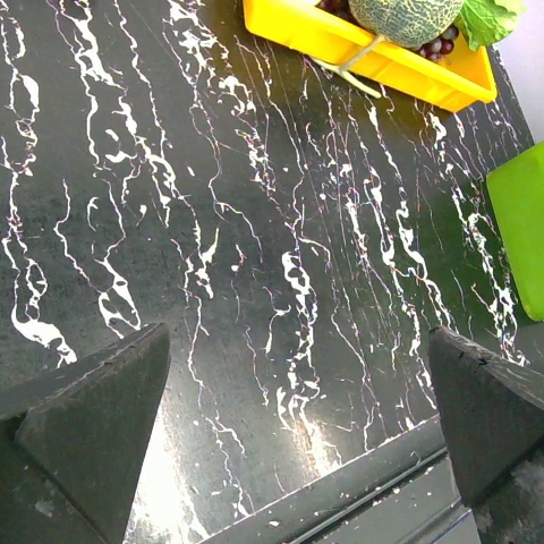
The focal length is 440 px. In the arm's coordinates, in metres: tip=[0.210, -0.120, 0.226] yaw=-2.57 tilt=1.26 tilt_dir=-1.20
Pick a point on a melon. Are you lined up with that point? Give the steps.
Melon: at (409, 23)
Spot straight below the gripper: (144, 385)
Error right in the image ≈ 0.180 m
Error up in the image ≈ 0.344 m
Image right, in the arm's axes = (cos(yaw), sin(yaw)) = (cos(-2.57), sin(-2.57)) = (-0.841, -0.541)
Image up, in the arm's axes = (-sin(yaw), cos(yaw)) = (0.541, -0.841)
Move = error right * image right + error up * image up = 0.180 * (-0.841, -0.541) + 0.344 * (0.541, -0.841) = (0.035, -0.387) m
Goal = tip + move = (0.210, -0.120) + (0.035, -0.387) = (0.245, -0.507) m
Length of the move = sqrt(0.035^2 + (-0.387)^2) = 0.389 m
Lined up (within 0.02 m)? 0.389 >= 0.02, so no
